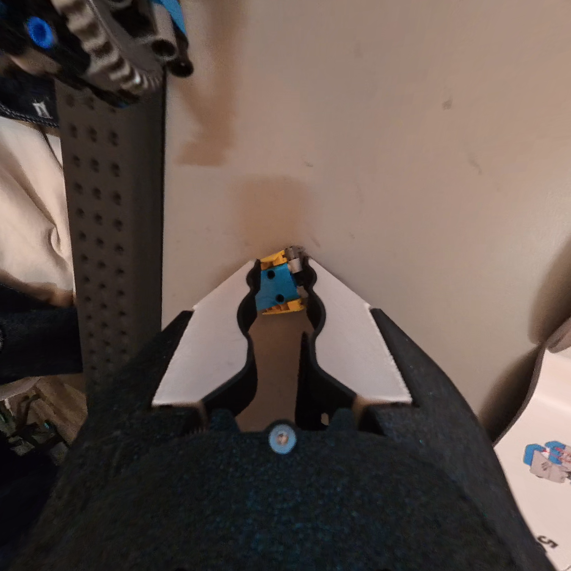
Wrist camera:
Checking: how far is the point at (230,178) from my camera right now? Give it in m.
About 0.171m

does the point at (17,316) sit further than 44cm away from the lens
No

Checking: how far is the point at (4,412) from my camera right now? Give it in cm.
About 281.2cm

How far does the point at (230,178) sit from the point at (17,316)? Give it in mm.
About 284mm

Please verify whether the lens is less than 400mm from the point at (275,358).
Yes

